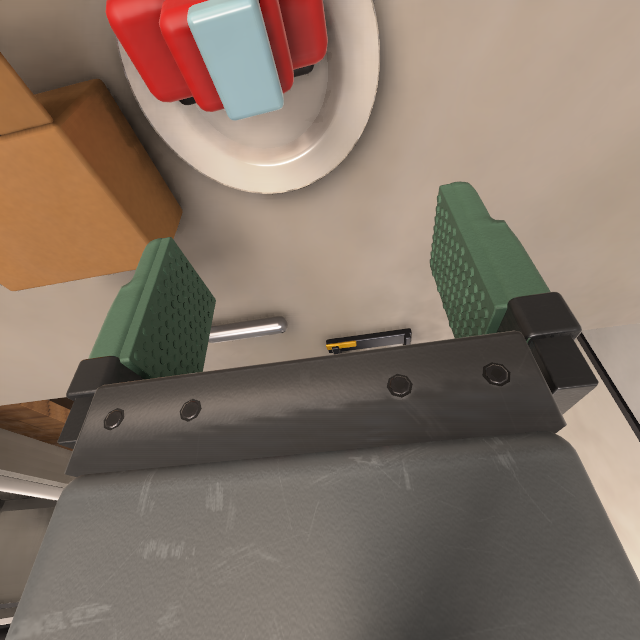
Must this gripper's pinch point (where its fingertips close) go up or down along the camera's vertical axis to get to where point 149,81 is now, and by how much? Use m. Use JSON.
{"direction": "up", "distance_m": 0.122}

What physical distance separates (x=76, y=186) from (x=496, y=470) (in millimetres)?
288

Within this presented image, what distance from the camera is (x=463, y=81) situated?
0.255 meters

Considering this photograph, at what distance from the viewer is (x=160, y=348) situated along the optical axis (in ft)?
0.339

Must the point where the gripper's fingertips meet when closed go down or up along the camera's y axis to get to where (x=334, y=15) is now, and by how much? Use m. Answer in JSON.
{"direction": "up", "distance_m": 0.169}

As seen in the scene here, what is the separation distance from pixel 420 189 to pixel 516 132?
0.090 metres

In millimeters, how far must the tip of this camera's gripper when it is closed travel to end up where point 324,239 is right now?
255

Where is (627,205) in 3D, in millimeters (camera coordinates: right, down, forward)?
(335, -125, 355)

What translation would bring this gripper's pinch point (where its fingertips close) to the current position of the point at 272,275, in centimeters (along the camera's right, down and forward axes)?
(-5.7, -3.0, 29.0)

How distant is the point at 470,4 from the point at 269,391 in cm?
29.5

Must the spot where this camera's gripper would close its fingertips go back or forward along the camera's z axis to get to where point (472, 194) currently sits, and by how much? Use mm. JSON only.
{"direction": "back", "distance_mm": 28}

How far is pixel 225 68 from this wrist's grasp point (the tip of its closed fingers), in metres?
0.121

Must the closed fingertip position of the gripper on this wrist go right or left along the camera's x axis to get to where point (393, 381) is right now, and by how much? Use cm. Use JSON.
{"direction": "right", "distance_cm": 1.8}

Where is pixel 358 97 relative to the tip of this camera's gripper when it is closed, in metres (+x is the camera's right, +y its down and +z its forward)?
(0.033, -0.142, 0.119)

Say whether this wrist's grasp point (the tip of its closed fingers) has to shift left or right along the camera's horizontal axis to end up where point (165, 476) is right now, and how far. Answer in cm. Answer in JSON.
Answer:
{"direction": "left", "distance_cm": 2.5}

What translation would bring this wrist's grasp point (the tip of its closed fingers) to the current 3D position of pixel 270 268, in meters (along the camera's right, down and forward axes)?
(-0.058, -0.037, 0.280)

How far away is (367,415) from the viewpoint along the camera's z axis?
0.199 feet

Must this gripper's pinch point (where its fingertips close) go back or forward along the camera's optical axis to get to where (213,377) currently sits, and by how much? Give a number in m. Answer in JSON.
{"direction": "back", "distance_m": 0.057}

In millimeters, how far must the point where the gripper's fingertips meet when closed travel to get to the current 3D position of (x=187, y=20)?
131

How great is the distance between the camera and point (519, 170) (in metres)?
0.317
